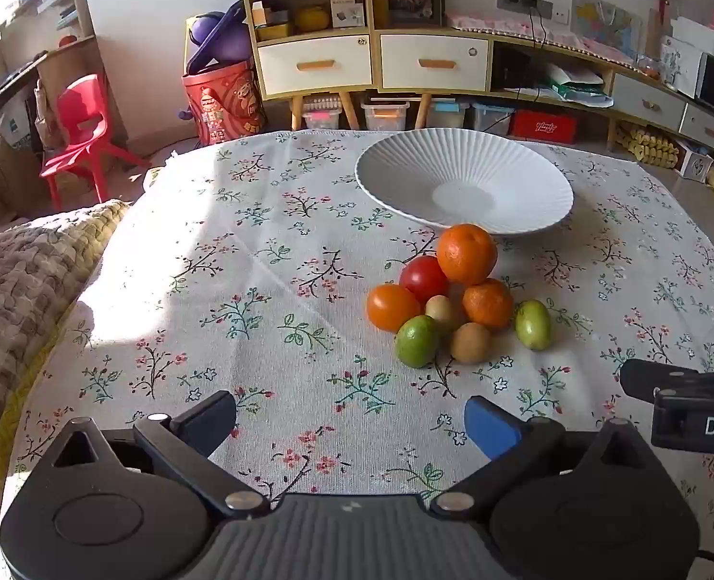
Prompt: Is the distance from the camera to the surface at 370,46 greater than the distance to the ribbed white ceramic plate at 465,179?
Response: yes

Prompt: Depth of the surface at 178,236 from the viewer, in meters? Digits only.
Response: 0.33

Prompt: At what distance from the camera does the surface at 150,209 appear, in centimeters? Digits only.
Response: 37

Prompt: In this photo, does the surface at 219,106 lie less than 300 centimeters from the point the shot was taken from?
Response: yes

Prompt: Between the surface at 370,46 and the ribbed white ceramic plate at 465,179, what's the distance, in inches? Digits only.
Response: 35

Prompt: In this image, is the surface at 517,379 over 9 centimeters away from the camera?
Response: yes

